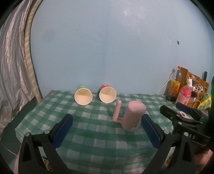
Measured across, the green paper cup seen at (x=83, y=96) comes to 89 mm.
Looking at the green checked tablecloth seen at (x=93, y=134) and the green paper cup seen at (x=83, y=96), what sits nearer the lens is the green checked tablecloth.
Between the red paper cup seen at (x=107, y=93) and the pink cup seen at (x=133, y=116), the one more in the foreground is the pink cup.
